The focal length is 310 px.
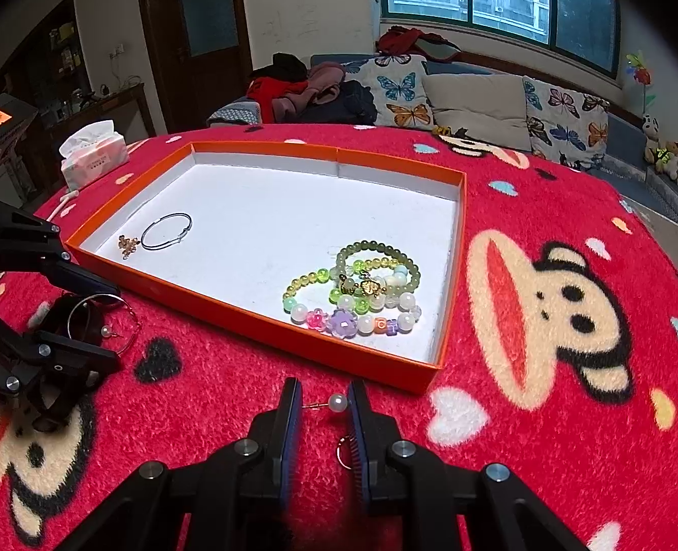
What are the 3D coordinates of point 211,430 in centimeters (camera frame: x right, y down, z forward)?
(-6.0, 7.2, 12.5)

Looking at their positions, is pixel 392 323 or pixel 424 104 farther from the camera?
pixel 424 104

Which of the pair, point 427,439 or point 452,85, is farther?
point 452,85

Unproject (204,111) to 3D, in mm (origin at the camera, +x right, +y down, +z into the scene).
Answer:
(-1066, -1367, 2119)

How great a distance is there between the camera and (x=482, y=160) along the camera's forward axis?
1.092 feet

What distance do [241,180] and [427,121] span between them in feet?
4.69

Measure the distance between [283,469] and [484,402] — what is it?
108mm

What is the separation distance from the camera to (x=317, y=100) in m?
1.33

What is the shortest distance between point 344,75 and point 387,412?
1.68 metres

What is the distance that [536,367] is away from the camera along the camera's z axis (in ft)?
0.47

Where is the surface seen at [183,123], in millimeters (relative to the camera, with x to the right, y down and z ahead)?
(-1262, -1309, 2150)

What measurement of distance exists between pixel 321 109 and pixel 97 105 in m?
1.70

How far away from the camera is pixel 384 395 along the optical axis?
14.0 cm

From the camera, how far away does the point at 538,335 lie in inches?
6.27

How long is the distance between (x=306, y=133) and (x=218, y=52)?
2197mm

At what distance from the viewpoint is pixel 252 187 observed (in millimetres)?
278

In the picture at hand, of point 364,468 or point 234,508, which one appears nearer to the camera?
point 234,508

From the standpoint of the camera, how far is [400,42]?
141.4 centimetres

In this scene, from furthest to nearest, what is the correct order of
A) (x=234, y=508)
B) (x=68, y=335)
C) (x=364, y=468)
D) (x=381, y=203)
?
1. (x=381, y=203)
2. (x=68, y=335)
3. (x=364, y=468)
4. (x=234, y=508)

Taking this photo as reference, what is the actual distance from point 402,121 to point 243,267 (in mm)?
1471

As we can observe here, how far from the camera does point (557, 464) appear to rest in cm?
10.2

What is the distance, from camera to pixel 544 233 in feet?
0.74

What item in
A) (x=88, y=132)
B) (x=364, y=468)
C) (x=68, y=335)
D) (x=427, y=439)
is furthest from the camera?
(x=88, y=132)
